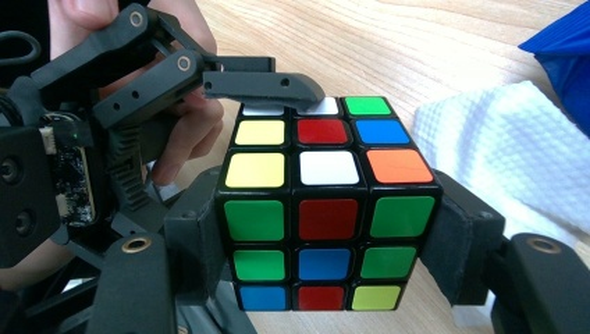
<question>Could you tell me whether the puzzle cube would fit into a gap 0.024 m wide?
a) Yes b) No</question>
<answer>b) No</answer>
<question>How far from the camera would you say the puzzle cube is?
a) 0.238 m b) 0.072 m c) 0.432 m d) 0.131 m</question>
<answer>b) 0.072 m</answer>
